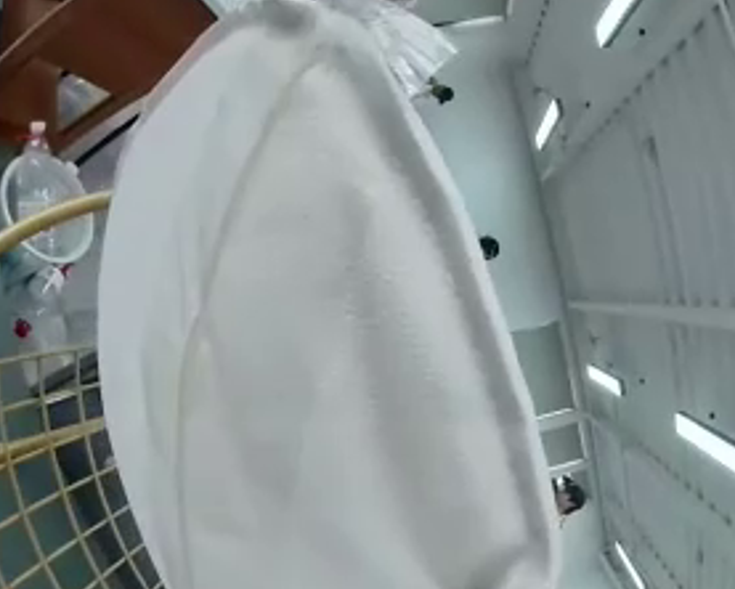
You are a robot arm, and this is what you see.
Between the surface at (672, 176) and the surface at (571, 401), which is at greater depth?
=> surface at (571, 401)
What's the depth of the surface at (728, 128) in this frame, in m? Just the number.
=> 1.97
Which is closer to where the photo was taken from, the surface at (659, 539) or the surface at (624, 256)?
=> surface at (659, 539)
